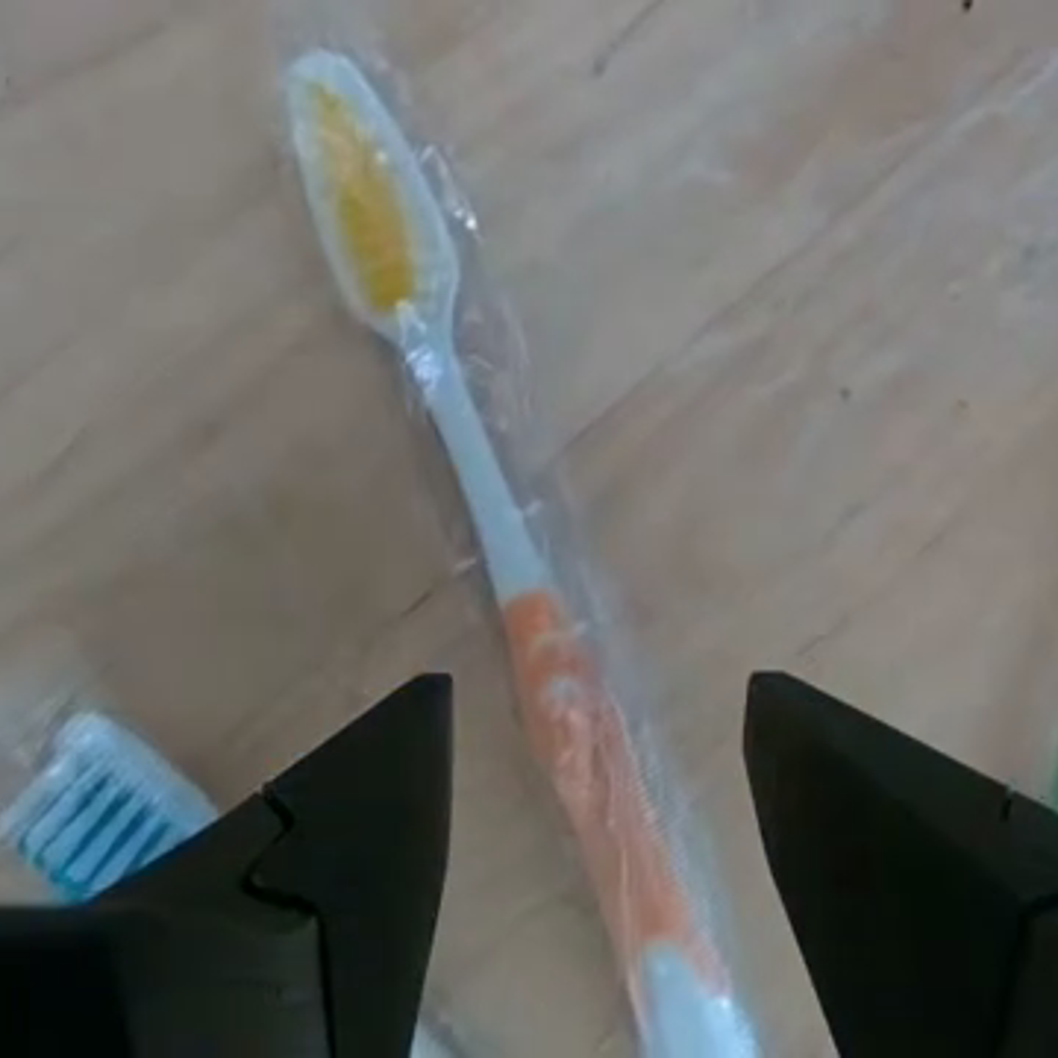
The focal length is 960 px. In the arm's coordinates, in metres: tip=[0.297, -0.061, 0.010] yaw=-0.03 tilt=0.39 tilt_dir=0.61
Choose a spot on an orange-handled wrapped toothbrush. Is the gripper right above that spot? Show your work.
Orange-handled wrapped toothbrush: at (506, 574)
Going straight down, the gripper lands at: (551, 673)
Offset right in the image ≈ -0.005 m
Offset up in the image ≈ 0.013 m
Image right, in the arm's axes = (cos(yaw), sin(yaw)) = (cos(-0.03), sin(-0.03)) = (1.000, -0.030)
Image up, in the arm's axes = (-sin(yaw), cos(yaw)) = (0.030, 1.000)
Move = offset right × image right + offset up × image up = -0.005 × (1.000, -0.030) + 0.013 × (0.030, 1.000) = (-0.005, 0.013) m
Target = tip + move = (0.297, -0.061) + (-0.005, 0.013) = (0.292, -0.048) m
Distance to move = √((-0.005)² + 0.013²) = 0.014 m
Lined up (within 0.02 m)? 0.014 < 0.02, so yes
